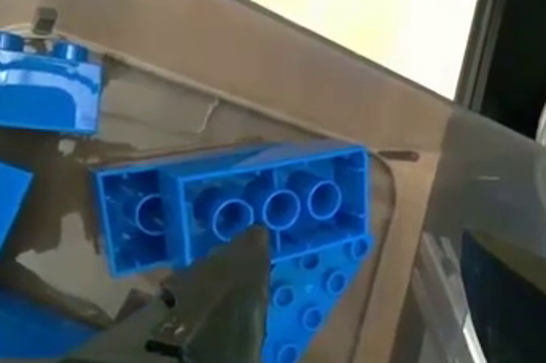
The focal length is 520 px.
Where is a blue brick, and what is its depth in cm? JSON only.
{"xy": [288, 187], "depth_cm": 16.3}
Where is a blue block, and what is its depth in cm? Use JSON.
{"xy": [24, 89], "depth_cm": 13.0}
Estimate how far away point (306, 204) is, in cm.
16.4
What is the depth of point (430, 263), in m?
0.239
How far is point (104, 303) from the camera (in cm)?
18.0
